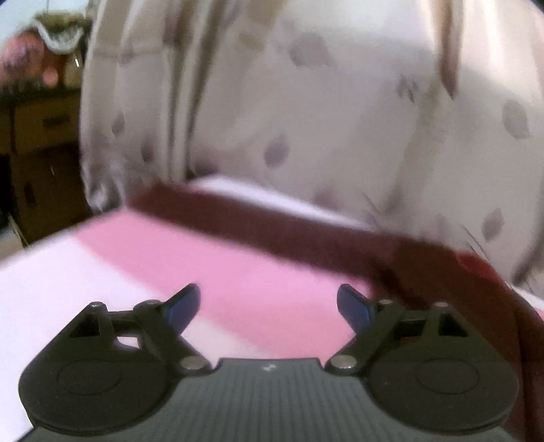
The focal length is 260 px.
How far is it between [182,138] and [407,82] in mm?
482

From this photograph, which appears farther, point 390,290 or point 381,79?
point 381,79

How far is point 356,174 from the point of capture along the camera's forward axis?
19.16 inches

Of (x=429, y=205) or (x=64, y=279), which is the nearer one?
(x=64, y=279)

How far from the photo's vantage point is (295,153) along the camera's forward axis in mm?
524

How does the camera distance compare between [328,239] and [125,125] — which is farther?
[125,125]

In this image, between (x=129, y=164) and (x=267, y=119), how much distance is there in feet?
1.58

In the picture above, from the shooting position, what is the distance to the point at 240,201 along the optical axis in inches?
16.45

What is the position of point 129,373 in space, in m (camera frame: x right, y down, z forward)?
(-0.036, 0.038, 0.048)

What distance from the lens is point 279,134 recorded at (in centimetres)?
51.9

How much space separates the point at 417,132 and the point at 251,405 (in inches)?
19.75

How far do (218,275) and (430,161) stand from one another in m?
0.43

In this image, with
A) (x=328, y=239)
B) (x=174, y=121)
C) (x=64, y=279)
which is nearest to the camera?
(x=64, y=279)

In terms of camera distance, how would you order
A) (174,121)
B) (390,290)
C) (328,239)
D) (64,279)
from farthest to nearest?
(174,121)
(328,239)
(390,290)
(64,279)

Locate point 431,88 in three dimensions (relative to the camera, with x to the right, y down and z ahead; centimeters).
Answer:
(29.8, -25.0, 36.3)

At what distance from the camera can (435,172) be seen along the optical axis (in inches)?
16.41

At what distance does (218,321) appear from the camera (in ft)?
0.70

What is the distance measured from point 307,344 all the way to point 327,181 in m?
0.37

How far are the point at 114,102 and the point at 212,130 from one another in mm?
419

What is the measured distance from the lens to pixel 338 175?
504 mm

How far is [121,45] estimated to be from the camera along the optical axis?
547 millimetres

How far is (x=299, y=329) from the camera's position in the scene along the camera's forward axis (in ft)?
0.74

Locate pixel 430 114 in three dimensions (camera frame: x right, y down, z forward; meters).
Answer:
(0.296, -0.201, 0.381)
